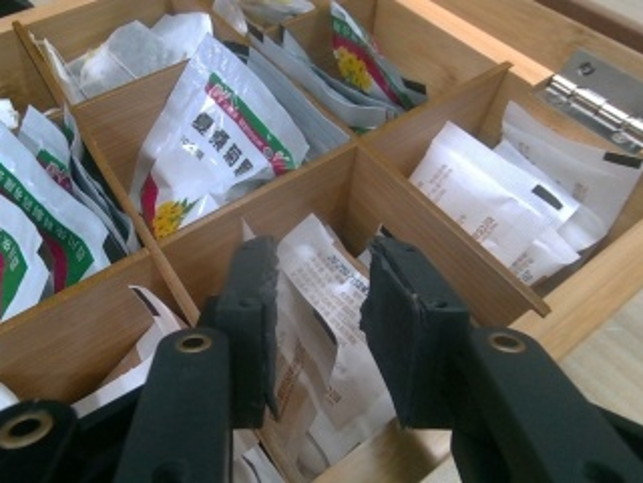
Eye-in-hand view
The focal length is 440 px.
Checking the surface at 324,164 against the surface at 278,29, the farther from the camera turns out to be the surface at 278,29.
From the lens, the surface at 479,91 is about 0.16 metres away.
Seen from the camera, of the surface at 410,337 and the surface at 123,292 the further one is the surface at 123,292.
Going straight from the surface at 479,91 to the surface at 278,29 covers 0.08 metres.
In camera coordinates, the surface at 441,182 has a depth of 0.16 metres.
